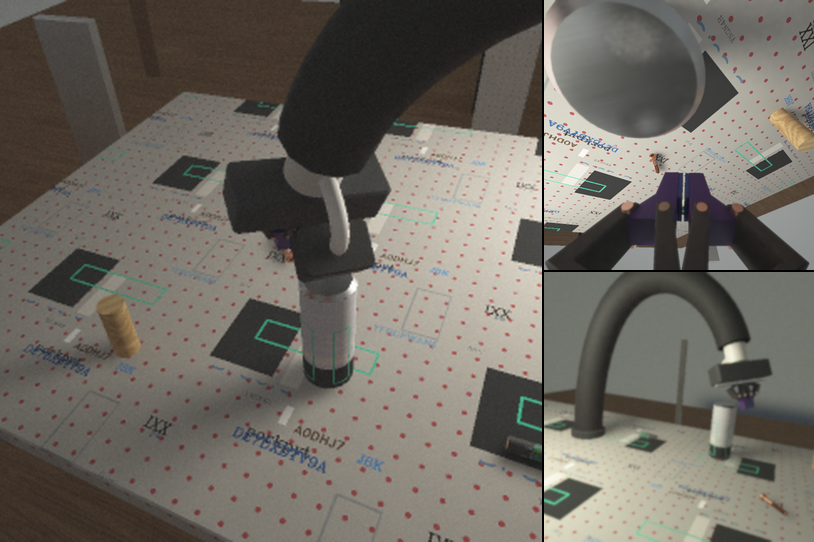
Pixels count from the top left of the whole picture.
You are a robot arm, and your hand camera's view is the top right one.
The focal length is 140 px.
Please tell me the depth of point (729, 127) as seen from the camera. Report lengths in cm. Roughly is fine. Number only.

25

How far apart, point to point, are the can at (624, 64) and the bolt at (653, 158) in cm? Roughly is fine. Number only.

23

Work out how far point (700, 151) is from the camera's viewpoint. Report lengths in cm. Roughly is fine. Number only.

28

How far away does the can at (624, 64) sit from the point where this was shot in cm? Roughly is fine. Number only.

5

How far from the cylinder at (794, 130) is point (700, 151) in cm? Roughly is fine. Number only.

16

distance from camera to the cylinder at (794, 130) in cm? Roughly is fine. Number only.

19

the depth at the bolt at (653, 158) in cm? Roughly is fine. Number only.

26

